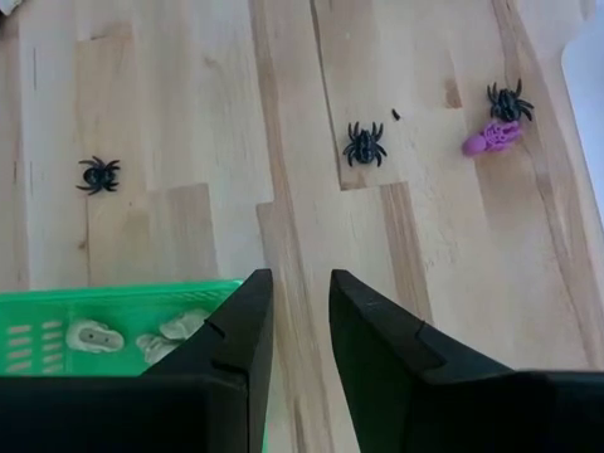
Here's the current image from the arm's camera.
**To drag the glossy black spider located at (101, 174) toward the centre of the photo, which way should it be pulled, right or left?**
Right

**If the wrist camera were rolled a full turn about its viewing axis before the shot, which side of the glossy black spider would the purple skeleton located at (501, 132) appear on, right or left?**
Right

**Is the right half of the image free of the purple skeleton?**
No

